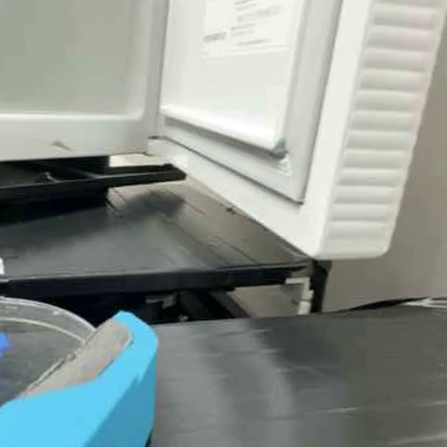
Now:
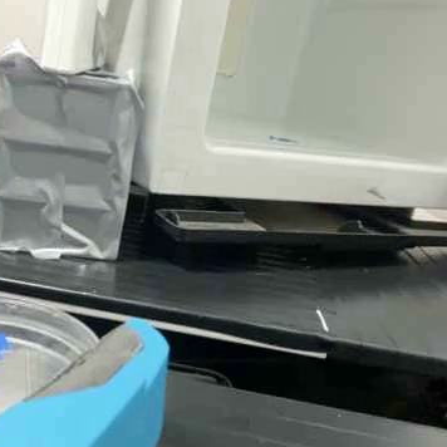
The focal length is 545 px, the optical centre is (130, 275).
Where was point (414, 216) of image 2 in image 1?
[111, 164]
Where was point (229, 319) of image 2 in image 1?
out of view
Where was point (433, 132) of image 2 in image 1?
[108, 86]
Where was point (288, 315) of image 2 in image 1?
out of view
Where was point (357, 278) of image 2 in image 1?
[50, 225]
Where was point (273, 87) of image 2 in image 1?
out of view
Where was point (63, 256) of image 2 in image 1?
out of view
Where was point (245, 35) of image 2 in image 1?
out of view
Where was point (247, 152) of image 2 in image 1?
out of view
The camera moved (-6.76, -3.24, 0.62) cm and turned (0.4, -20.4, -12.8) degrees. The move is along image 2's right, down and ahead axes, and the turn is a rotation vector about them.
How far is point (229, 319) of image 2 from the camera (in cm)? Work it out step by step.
Match in image 1: out of view, so can't triangulate
Depth by eye ≈ 30.1 cm
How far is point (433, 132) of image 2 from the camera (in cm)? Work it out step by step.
Match in image 1: (108, 86)
Lens distortion: too large to triangulate
Depth by eye ≈ 50.2 cm
